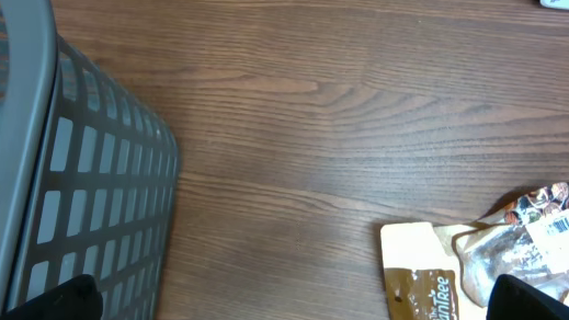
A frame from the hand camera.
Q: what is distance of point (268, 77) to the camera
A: Its depth is about 41.2 cm.
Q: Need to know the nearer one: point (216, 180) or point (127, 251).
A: Point (127, 251) is nearer.
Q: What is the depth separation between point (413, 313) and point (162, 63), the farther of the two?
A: It's 7.3 cm farther away.
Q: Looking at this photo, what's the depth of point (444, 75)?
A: Depth: 39.5 cm.
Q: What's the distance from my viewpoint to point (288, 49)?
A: 41.2 cm, roughly.
